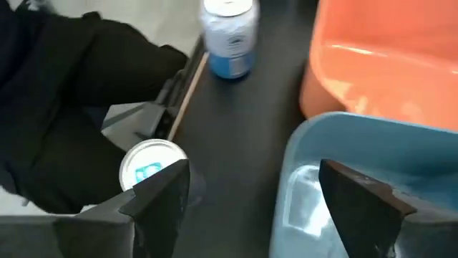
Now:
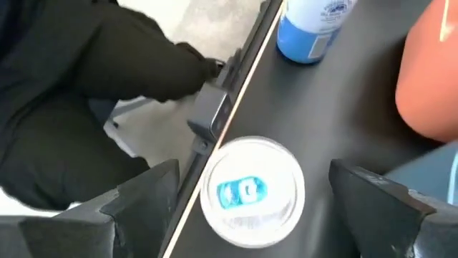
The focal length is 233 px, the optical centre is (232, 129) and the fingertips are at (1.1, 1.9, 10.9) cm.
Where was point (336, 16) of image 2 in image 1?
[239, 45]
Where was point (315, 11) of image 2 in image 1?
[223, 43]
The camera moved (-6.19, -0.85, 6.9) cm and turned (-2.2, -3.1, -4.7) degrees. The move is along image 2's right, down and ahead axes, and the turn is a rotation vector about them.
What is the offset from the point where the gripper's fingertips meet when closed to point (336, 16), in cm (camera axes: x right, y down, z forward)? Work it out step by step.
Same point in image 1: (239, 45)
Lens distortion: small
Without the rotation = (239, 45) rotated by (2.2, 3.1, 4.7) degrees = (259, 36)
Disparity in x = 259 - 336 = -77 px
Pixels from centre = 259 - 232 = 27 px
Depth = (focal length · move right - pixels from centre · move ahead) / disparity = (233 · (-6.19) - 27 · 6.9) / (-77) = (-1442.27 - 186.3) / (-77) = -1628.57 / (-77) = 21.2 cm
Right of the camera ≈ 9.6 cm
Down from the camera ≈ -10.4 cm
Offset = (right, down, depth) - fingertips = (9.6, -10.4, 21.2) - (1.1, 1.9, 10.9) = (8.5, -12.3, 10.3) cm
Would the fingertips close on that exact spot? no
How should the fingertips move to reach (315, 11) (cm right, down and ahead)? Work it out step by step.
Same point in image 1: (223, 43)
Lens distortion: small
Without the rotation = (223, 43) rotated by (2.2, 3.1, 4.7) degrees = (243, 33)
Disparity in x = 243 - 315 = -72 px
Pixels from centre = 243 - 232 = 11 px
Depth = (focal length · move right - pixels from centre · move ahead) / disparity = (233 · (-6.19) - 11 · 6.9) / (-72) = (-1442.27 - 75.9) / (-72) = -1518.17 / (-72) = 21.1 cm
Right of the camera ≈ 7.7 cm
Down from the camera ≈ -10.8 cm
Offset = (right, down, depth) - fingertips = (7.7, -10.8, 21.1) - (1.1, 1.9, 10.9) = (6.6, -12.7, 10.2) cm
Would the fingertips close on that exact spot? no
